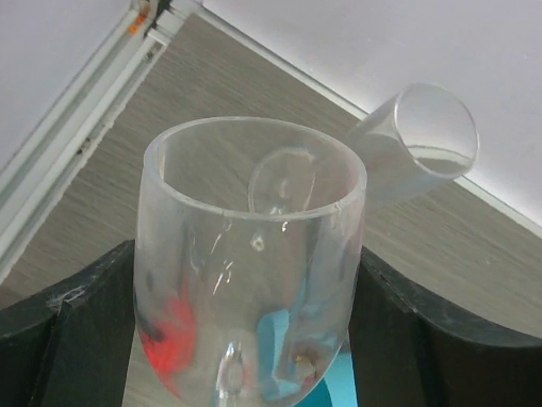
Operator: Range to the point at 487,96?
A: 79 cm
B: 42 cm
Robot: B: 42 cm
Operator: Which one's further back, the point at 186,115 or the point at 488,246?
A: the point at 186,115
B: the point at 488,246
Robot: B: the point at 488,246
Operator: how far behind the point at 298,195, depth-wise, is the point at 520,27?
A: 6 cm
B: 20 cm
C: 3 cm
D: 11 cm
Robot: B: 20 cm
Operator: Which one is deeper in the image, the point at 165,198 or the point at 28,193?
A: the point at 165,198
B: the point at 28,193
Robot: B: the point at 28,193
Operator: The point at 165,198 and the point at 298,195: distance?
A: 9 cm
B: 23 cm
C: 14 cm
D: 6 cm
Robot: D: 6 cm
